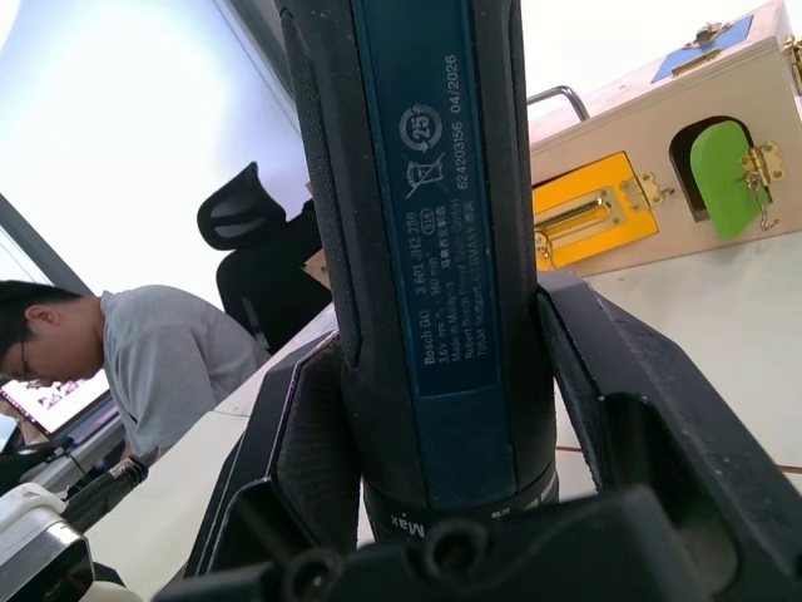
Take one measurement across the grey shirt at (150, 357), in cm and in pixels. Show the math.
Physical size ≈ 24.9 cm
Opposite edges: (112, 392), (210, 305)
Apparent size = sqrt((210 - 112)^2 + (392 - 305)^2) = 131 px
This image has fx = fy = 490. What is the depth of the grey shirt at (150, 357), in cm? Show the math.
Depth = focal length * physical size / apparent size = 490 * 24.9 / 131 = 93.1 cm
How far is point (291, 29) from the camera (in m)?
0.061
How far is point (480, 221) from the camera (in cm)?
6.4
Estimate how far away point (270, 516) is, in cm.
6.0
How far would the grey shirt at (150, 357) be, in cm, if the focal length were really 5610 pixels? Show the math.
Depth = focal length * physical size / apparent size = 5610 * 24.9 / 131 = 1066.3 cm
